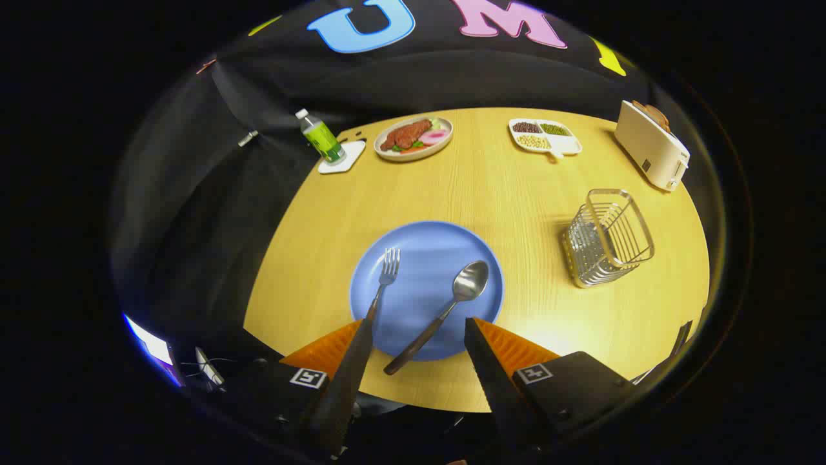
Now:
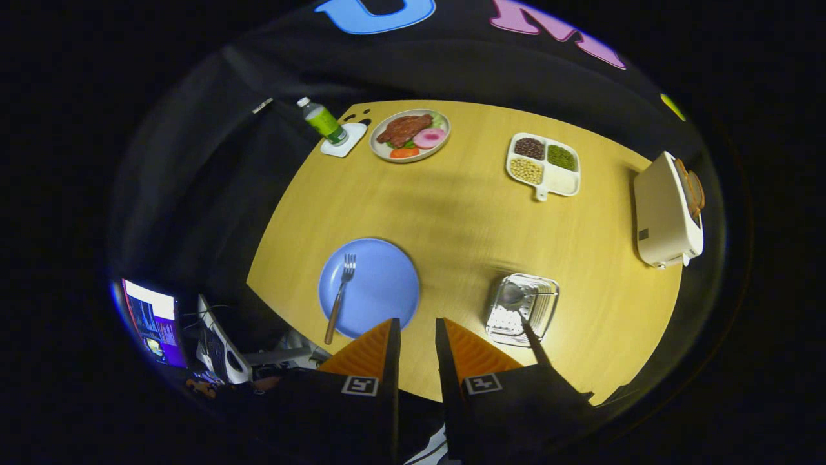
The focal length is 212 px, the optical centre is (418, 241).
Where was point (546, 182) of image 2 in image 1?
[554, 147]
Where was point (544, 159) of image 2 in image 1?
[543, 132]
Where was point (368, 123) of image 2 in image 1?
[364, 140]
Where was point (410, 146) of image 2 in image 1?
[418, 145]
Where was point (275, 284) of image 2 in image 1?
[283, 312]
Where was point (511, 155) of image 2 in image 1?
[515, 134]
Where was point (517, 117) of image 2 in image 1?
[502, 111]
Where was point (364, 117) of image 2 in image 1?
[358, 137]
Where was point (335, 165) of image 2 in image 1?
[338, 180]
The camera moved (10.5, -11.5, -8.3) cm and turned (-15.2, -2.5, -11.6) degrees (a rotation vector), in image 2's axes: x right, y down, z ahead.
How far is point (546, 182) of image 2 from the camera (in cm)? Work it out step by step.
In image 1: (554, 147)
Lens distortion: too large to triangulate
Depth ≈ 35.5 cm
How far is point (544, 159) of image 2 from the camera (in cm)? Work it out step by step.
In image 1: (543, 132)
Lens distortion: too large to triangulate
Depth ≈ 36.8 cm
